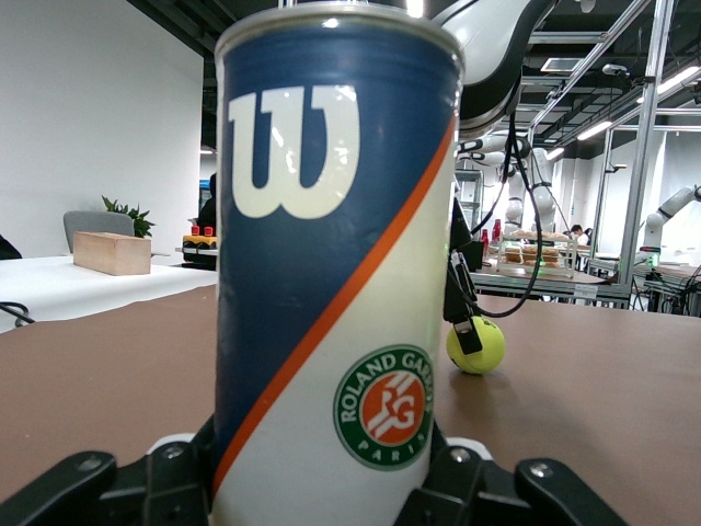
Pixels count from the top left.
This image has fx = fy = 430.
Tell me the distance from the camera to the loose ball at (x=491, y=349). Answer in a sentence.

That's 47.2 cm.

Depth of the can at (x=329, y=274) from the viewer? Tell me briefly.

About 9.6 cm.

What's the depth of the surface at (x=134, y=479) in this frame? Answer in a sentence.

The camera is 10.7 cm from the surface at (x=134, y=479).

